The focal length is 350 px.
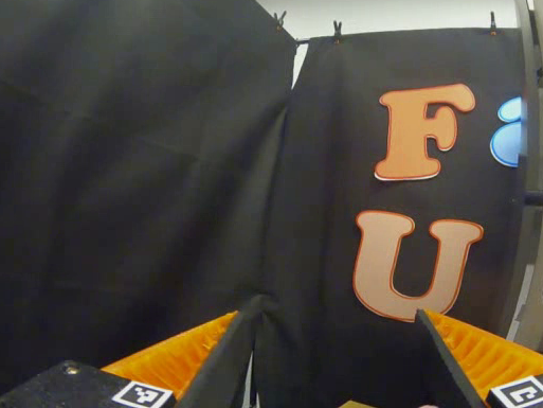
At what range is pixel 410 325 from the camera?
0.80 m

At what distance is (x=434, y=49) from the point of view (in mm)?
848

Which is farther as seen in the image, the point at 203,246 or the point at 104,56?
the point at 203,246

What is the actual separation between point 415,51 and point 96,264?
1.08m

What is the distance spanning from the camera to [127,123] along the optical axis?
0.61 m

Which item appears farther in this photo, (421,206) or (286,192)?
(286,192)

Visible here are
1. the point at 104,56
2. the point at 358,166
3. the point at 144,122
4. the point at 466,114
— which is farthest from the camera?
the point at 358,166

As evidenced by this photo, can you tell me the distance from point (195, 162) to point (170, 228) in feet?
0.59

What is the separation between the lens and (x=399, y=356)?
80.8 centimetres

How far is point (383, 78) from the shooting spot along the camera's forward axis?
0.94 metres

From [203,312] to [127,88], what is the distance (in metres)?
0.60

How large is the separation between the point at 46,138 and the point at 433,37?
3.574 ft

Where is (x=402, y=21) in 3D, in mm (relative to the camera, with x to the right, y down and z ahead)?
(594, -962, 1280)

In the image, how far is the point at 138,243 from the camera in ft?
2.19

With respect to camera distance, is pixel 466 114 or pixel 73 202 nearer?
pixel 73 202

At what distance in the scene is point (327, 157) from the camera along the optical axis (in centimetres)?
98.5

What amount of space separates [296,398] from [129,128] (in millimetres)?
997

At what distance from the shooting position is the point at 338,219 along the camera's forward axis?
93.4 cm

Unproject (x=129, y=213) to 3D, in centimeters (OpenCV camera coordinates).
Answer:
(-28.8, 3.1, 64.7)

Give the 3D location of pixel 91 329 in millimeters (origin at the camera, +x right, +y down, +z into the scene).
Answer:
(-376, 302, 582)

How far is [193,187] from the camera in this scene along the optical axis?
0.77 m

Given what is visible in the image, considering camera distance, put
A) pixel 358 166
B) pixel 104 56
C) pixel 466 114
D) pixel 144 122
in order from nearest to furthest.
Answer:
pixel 104 56 < pixel 144 122 < pixel 466 114 < pixel 358 166

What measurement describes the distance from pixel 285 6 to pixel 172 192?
1676mm
